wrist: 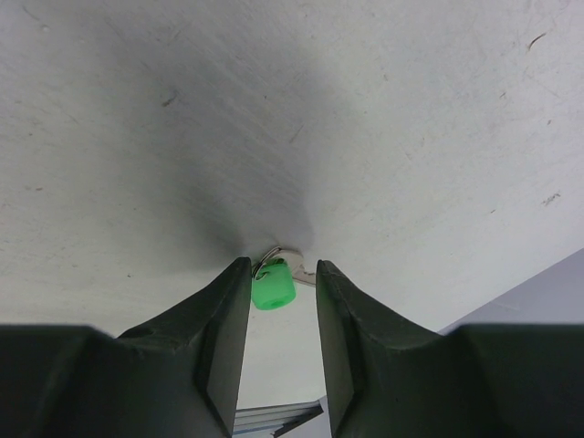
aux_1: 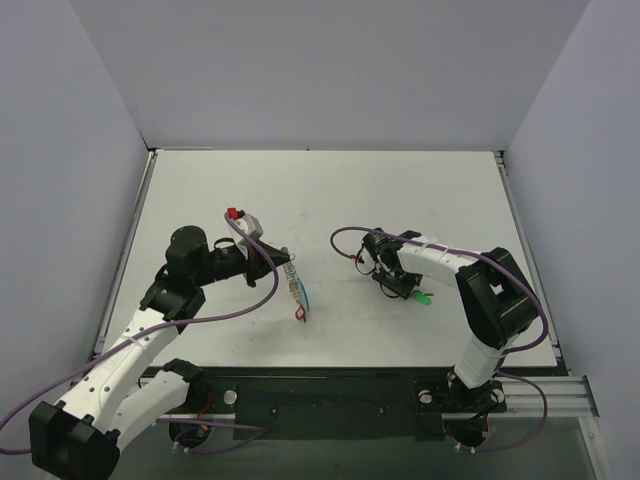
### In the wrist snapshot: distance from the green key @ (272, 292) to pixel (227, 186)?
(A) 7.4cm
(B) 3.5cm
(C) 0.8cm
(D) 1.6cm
(A)

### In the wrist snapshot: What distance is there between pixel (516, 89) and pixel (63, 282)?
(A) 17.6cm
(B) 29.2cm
(A)

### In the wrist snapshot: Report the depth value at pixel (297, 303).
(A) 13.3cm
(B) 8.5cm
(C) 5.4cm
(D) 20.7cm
(D)

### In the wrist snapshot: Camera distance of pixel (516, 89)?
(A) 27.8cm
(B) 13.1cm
(B)

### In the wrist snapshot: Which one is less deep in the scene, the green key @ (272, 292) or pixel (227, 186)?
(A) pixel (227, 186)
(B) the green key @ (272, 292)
(A)

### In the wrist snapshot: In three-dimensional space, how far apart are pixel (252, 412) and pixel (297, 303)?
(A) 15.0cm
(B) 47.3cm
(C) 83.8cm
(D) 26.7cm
(D)

